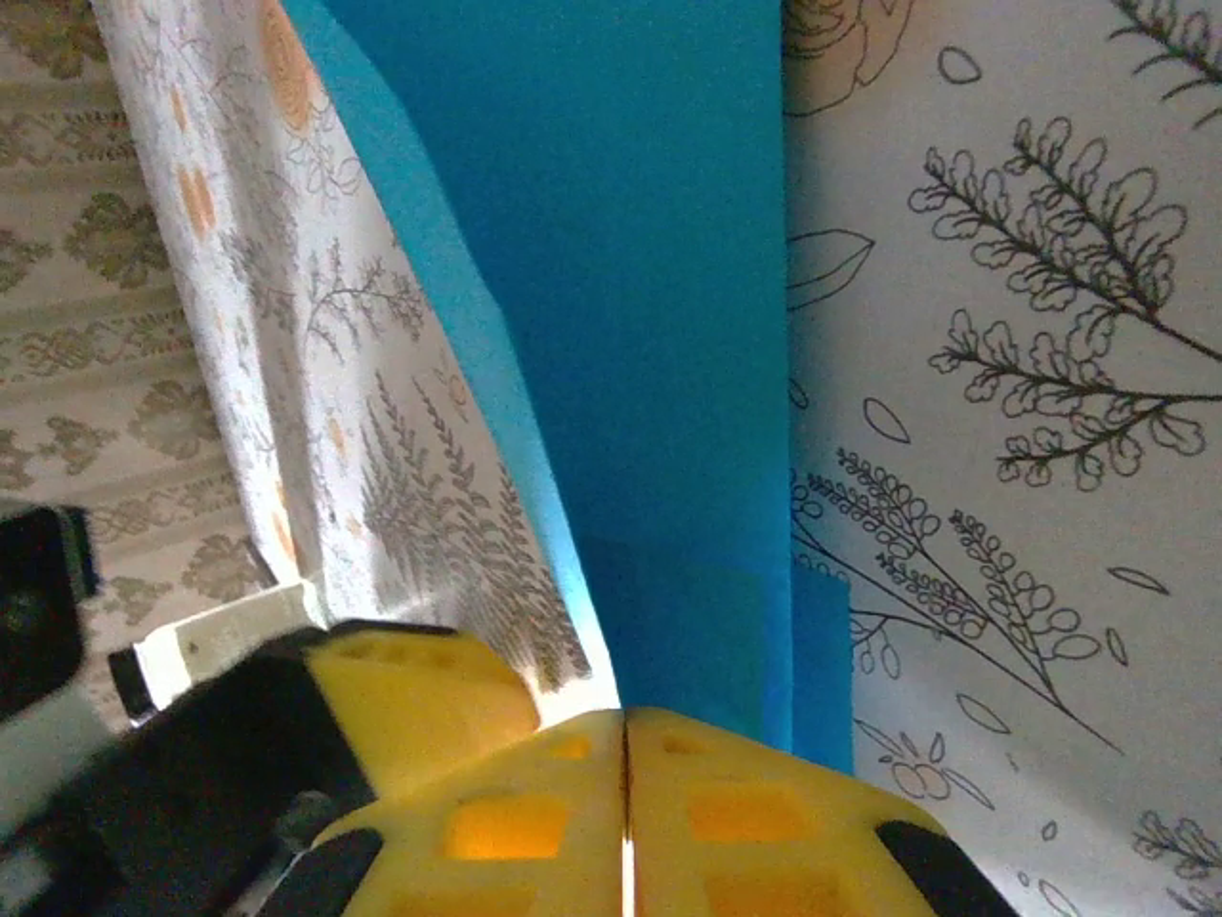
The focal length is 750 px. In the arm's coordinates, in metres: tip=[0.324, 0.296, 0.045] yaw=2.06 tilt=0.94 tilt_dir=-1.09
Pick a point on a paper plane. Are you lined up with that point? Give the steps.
Paper plane: pixel (650, 325)
Going straight down, the gripper lands at: (723, 685)
Error right in the image: about -0.010 m
Error up in the image: about 0.049 m
Image right, in the arm's axes = (cos(yaw), sin(yaw)) = (cos(2.06), sin(2.06)) = (-0.470, 0.883)
Image up, in the arm's axes = (-sin(yaw), cos(yaw)) = (-0.883, -0.470)
Move = error right * image right + error up * image up = -0.010 * (-0.470, 0.883) + 0.049 * (-0.883, -0.470) = (-0.039, -0.032) m
Target = tip + move = (0.324, 0.296) + (-0.039, -0.032) = (0.285, 0.264) m
Length of the move = sqrt((-0.039)^2 + (-0.032)^2) = 0.050 m
Lined up (within 0.02 m)? 0.050 >= 0.02, so no
